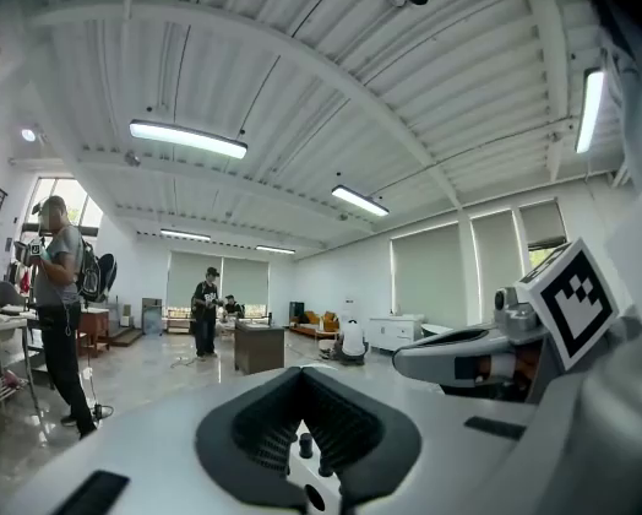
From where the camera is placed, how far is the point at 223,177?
233.0cm

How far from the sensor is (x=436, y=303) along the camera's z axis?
330.3 centimetres

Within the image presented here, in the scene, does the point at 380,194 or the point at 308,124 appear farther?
the point at 380,194

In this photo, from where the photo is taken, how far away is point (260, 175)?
8.344 ft

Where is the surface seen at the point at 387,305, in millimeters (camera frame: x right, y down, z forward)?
(1523, 1066, 4014)

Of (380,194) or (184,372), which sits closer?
(184,372)

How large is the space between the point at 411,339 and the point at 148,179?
515.8 centimetres

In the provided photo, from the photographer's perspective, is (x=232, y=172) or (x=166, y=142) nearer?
(x=166, y=142)

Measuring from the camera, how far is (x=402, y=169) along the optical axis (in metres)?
2.483

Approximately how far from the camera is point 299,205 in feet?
10.194

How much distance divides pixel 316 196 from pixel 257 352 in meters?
2.617

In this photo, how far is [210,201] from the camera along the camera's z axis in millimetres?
3033

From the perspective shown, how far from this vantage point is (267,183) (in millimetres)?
2730

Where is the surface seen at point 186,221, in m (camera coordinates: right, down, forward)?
(-2.883, -0.862, 3.420)

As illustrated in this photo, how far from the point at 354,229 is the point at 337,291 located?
5.764 ft

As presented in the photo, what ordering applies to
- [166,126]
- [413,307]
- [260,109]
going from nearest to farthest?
[166,126] < [260,109] < [413,307]

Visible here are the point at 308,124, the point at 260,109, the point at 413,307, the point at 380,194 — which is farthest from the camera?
the point at 413,307

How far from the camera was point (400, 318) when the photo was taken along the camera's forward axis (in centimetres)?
328.9

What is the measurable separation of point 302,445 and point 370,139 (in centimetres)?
259.1

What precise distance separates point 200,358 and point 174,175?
2.946 meters

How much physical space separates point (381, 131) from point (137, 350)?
16.831ft

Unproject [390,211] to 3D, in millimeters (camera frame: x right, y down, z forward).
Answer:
(1422, -953, 3738)

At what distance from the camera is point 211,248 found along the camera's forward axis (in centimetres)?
475.6
